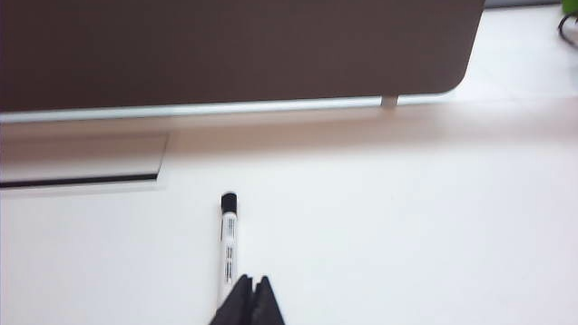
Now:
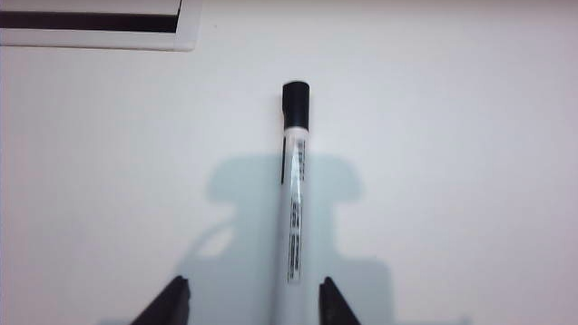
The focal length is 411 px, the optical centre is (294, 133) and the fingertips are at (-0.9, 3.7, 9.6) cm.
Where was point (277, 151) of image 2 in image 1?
[217, 227]
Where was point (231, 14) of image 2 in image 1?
[191, 169]
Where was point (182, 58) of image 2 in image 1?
[160, 192]
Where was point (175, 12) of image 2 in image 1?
[156, 171]
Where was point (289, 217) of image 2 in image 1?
[225, 254]
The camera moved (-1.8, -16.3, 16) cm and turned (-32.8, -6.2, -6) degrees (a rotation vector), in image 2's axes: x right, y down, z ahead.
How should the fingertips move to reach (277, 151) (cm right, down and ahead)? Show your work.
In image 1: (217, 227)
Lens distortion: small
Corrected for the turn = (217, 227) rotated by (32.8, 6.2, 6) degrees = (265, -22)
Disparity in y = -22 - 151 = -173 px
Pixels from centre = -22 - 133 = -155 px
Depth = (focal length * move down - pixels from centre * move ahead) / disparity = (411 * (-16.3) - (-155) * 16) / (-173) = (-6699.3 - (-2480)) / (-173) = -4219.3 / (-173) = 24.4 cm
Right of the camera = (x - centre x) * depth / focal length = (277 - 294) * 24.4 / 411 = -1.0 cm
Down from the camera = (y - centre y) * depth / focal length = (151 - 133) * 24.4 / 411 = 1.1 cm
Offset = (right, down, depth) - fingertips = (-1.0, 1.1, 24.4) - (-0.9, 3.7, 9.6) = (-0.1, -2.6, 14.8) cm
Between the fingers? no
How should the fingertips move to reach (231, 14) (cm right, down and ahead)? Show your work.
In image 1: (191, 169)
Lens distortion: small
Corrected for the turn = (191, 169) rotated by (32.8, 6.2, 6) degrees = (238, -92)
Disparity in y = -92 - 14 = -106 px
Pixels from centre = -92 - 133 = -225 px
Depth = (focal length * move down - pixels from centre * move ahead) / disparity = (411 * (-16.3) - (-225) * 16) / (-106) = (-6699.3 - (-3600)) / (-106) = -3099.3 / (-106) = 29.2 cm
Right of the camera: about -4.4 cm
Down from the camera: about -8.3 cm
Offset = (right, down, depth) - fingertips = (-4.4, -8.3, 29.2) - (-0.9, 3.7, 9.6) = (-3.5, -12.0, 19.6) cm
Between the fingers? no
